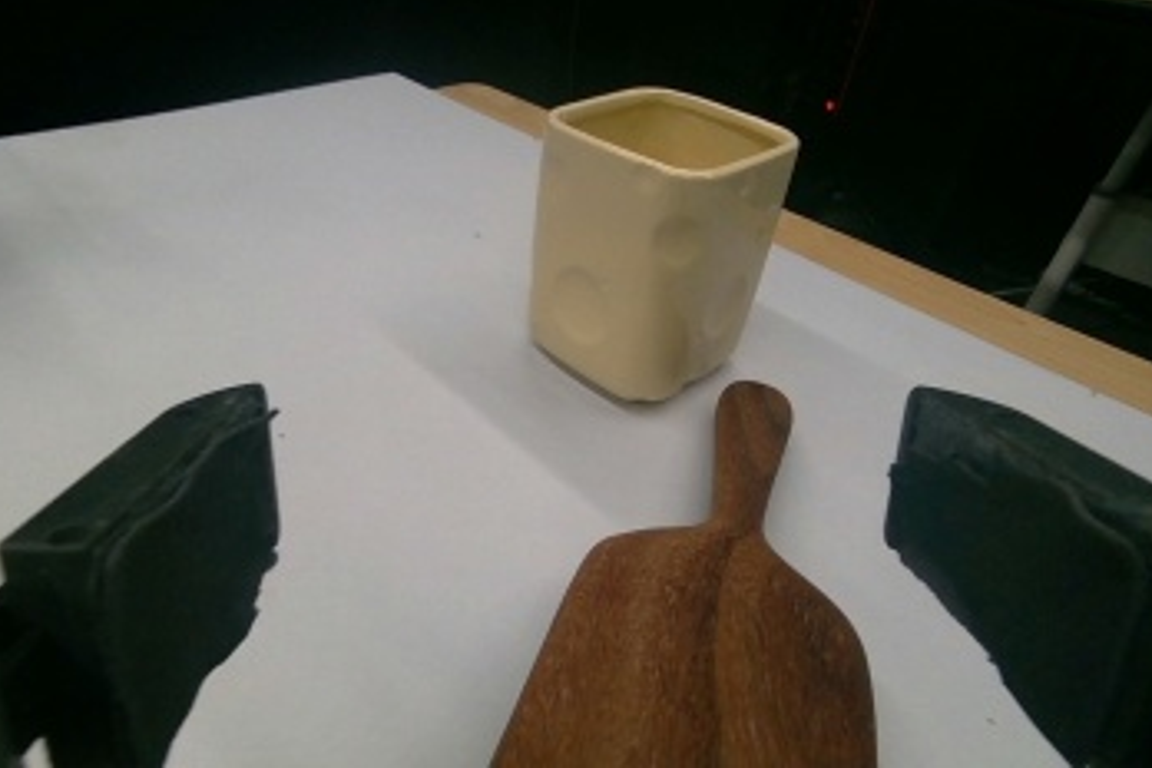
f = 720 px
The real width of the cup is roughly 9.5 cm.
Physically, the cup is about 13.3 cm in length.
